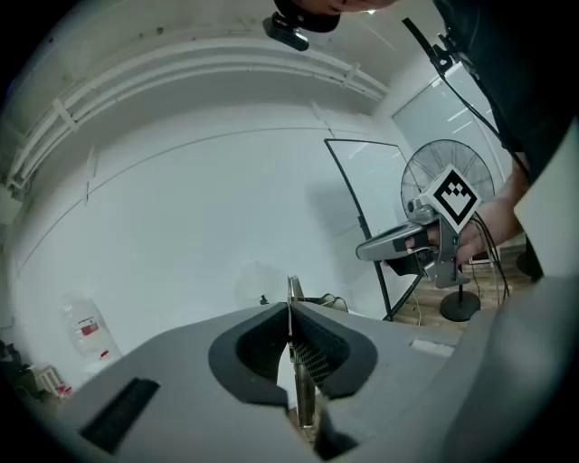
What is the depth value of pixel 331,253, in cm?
103.3 cm
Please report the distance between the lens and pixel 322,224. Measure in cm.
105.2 cm
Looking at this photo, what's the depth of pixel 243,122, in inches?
40.4 in
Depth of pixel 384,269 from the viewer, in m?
1.175 m
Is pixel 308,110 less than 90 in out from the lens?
yes
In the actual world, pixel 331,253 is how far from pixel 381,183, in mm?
733 mm
